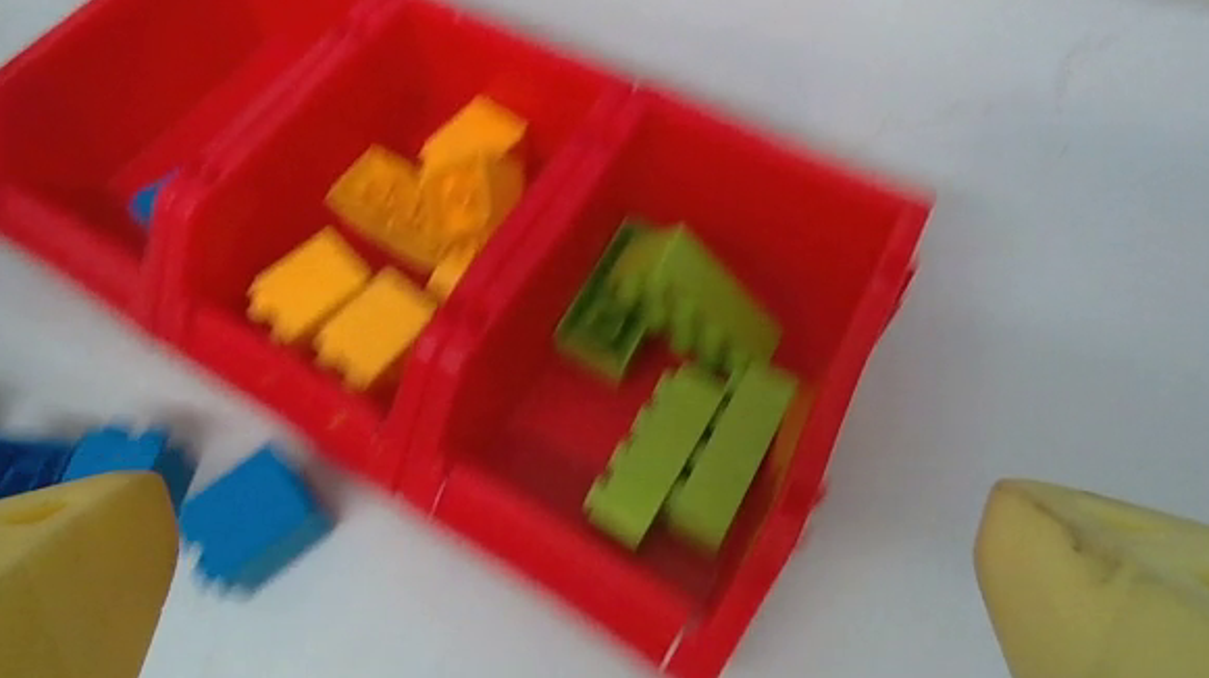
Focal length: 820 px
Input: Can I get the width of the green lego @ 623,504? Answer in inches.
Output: 0.8 inches
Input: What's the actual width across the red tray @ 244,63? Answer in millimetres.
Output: 179 millimetres
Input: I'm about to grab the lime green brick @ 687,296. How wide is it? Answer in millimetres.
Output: 33 millimetres
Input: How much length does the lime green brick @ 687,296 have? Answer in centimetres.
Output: 6.4 centimetres
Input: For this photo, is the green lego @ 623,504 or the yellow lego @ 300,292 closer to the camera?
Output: The green lego
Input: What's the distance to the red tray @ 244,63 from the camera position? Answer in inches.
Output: 17.6 inches
